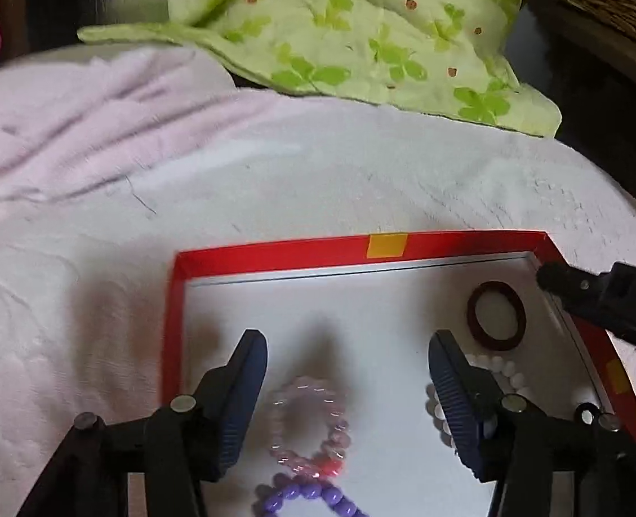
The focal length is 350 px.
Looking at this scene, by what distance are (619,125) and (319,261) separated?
0.946m

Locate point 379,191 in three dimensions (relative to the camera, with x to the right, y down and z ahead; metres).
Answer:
(0.053, -0.058, 0.292)

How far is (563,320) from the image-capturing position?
0.681 ft

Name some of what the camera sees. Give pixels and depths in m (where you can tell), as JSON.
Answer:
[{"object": "white bead bracelet", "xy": [501, 371]}, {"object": "dark red ring bracelet", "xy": [496, 315]}, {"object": "red-rimmed white tray", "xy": [288, 253], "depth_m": 0.199}, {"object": "pale pink blanket", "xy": [63, 256], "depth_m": 0.211}, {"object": "clear pink bead bracelet", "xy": [308, 416]}]

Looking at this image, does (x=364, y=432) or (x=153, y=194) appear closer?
(x=364, y=432)

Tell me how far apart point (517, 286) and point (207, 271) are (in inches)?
8.37

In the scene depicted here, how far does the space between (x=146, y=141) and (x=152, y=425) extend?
29.3cm

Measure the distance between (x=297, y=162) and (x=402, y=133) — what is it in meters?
0.143

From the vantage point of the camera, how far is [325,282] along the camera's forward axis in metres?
0.208

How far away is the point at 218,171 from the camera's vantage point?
299mm

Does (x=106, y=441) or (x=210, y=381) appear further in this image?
(x=210, y=381)

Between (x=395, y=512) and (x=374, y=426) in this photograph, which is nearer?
(x=395, y=512)

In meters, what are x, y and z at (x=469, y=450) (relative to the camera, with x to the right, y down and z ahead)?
(0.038, 0.050, 0.072)

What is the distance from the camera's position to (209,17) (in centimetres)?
51.4

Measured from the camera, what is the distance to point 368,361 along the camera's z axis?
179mm

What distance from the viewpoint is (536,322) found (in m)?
0.204

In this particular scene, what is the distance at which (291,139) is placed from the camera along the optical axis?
0.338 meters

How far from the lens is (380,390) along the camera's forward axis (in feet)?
0.554
